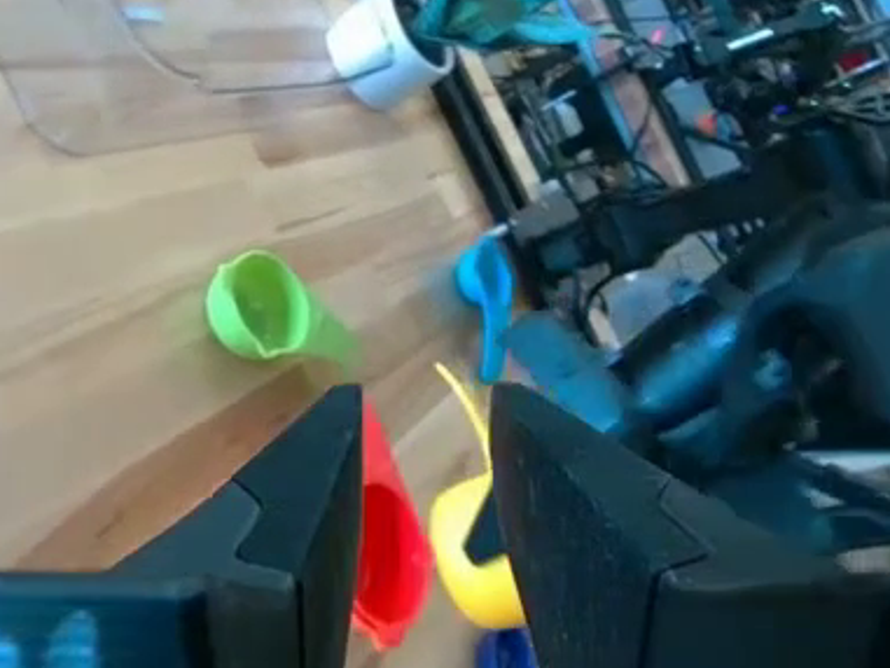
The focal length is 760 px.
### Please say distance from gripper finger tip until the green cup located at (272, 321).
A. 385 mm
B. 1129 mm
C. 659 mm
A

### From the fingertips, how far forward (along the gripper axis) is the red cup located at (395, 561)?
A. 559 mm
B. 265 mm
B

### What vertical jog, in the end effector's frame, puts the fingertips in line with the red cup located at (395, 561)?
A. 245 mm down
B. 245 mm up
A

